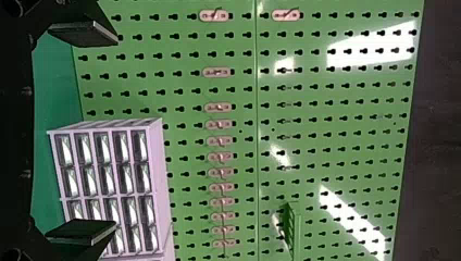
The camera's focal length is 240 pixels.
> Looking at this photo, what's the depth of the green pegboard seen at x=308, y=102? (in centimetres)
70.5 cm.
